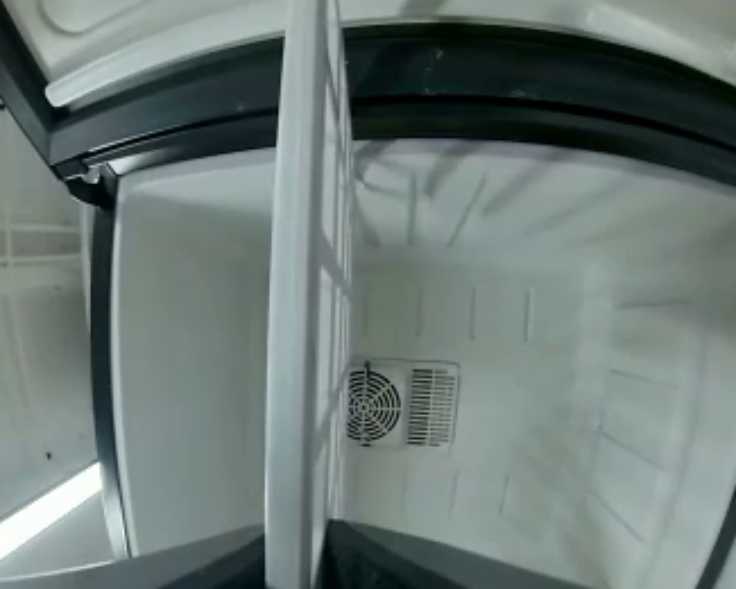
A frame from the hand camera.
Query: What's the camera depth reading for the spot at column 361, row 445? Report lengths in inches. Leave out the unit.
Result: 14.1
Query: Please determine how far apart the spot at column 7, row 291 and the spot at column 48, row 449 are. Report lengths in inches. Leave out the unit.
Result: 45.0
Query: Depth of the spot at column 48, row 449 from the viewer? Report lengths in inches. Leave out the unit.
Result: 63.1
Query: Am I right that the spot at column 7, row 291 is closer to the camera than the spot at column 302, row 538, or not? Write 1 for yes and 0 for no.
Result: 0
